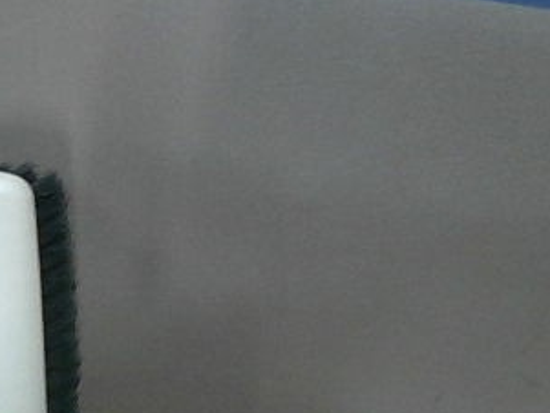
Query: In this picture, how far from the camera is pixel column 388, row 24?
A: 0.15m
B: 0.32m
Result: B
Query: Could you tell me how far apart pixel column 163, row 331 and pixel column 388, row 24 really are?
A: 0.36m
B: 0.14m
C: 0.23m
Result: B
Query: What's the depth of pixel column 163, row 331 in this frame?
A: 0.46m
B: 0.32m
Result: B
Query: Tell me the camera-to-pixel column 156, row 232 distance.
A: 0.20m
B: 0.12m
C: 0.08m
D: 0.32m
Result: D
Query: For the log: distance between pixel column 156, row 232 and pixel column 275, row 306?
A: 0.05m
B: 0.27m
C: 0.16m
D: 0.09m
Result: A
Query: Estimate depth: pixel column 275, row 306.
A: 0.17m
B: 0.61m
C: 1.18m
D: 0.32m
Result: D
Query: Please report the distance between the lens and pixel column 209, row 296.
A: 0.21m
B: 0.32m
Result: B
